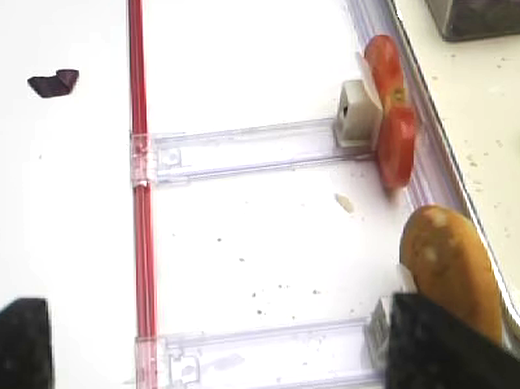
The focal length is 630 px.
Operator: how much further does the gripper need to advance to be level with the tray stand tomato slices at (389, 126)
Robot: 239 millimetres.
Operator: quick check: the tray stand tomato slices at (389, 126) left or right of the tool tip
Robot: Right.
